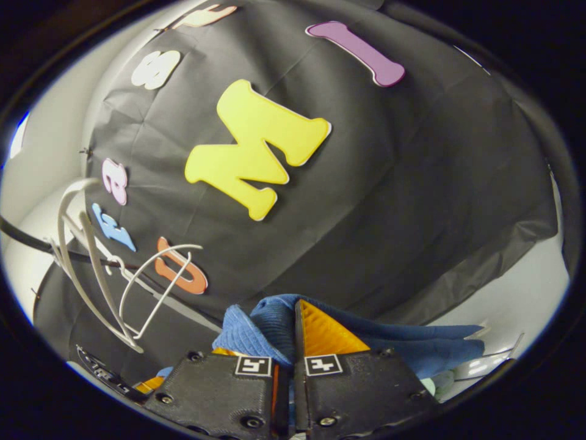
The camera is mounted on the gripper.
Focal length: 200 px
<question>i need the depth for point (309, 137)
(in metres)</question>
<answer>roughly 0.434 metres</answer>
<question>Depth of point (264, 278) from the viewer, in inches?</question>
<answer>roughly 26.4 inches</answer>
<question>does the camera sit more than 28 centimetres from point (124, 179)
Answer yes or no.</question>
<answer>yes</answer>
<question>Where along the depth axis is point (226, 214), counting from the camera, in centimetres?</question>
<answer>roughly 55.6 centimetres</answer>
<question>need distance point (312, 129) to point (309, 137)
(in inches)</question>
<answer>roughly 1.0 inches</answer>
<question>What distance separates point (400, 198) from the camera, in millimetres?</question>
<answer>roughly 504 millimetres</answer>
